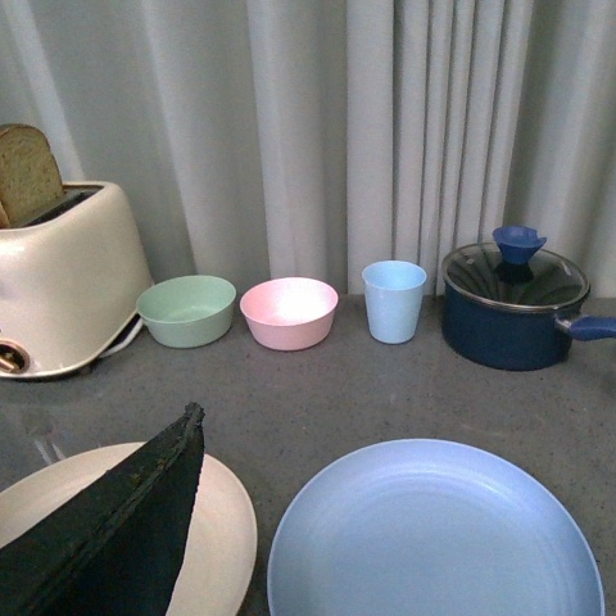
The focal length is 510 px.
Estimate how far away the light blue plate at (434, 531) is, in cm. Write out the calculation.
Actual size ≈ 21.3 cm
Edges: (279, 527), (578, 527)
Size in the image = 578 - 279 = 299 px
Distance = focal length · actual size / size in the image = 510 · 21.3 / 299 = 36.3 cm
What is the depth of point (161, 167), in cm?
66.4
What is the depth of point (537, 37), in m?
0.573
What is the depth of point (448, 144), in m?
0.612
